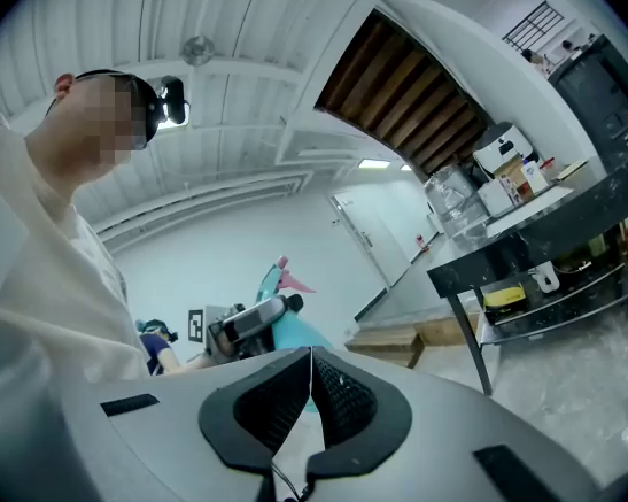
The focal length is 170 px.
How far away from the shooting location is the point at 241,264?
6.648ft

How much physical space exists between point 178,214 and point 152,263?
0.67 m

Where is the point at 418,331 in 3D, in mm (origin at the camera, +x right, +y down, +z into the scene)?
(966, 723, 1367)

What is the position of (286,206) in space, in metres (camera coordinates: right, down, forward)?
(-0.429, -0.707, 2.687)

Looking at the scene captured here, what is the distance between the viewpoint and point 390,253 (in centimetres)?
324.9

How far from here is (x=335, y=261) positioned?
8.620ft

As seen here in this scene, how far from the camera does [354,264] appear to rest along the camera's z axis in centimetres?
275.8

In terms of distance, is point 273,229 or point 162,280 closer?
point 162,280

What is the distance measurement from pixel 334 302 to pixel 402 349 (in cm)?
111.1

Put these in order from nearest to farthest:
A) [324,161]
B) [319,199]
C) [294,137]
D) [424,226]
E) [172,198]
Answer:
[172,198]
[294,137]
[324,161]
[319,199]
[424,226]

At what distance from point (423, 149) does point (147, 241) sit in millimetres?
3975

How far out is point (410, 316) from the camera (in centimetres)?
153.9

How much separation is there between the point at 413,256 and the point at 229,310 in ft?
13.37

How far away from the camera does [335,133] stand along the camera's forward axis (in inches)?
87.35

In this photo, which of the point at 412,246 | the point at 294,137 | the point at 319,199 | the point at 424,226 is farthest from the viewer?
the point at 424,226

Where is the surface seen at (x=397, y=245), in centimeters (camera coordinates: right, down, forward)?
(175.7, -13.6, 347.2)

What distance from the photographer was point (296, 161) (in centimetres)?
226.6

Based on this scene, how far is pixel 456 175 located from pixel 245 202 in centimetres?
266.9

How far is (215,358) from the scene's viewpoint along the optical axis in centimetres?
20.4

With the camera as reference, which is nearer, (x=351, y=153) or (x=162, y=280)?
(x=162, y=280)

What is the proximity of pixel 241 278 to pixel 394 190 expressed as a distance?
4.46 m

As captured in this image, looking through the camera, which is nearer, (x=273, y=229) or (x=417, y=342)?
(x=417, y=342)

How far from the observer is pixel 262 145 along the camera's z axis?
204.0 cm
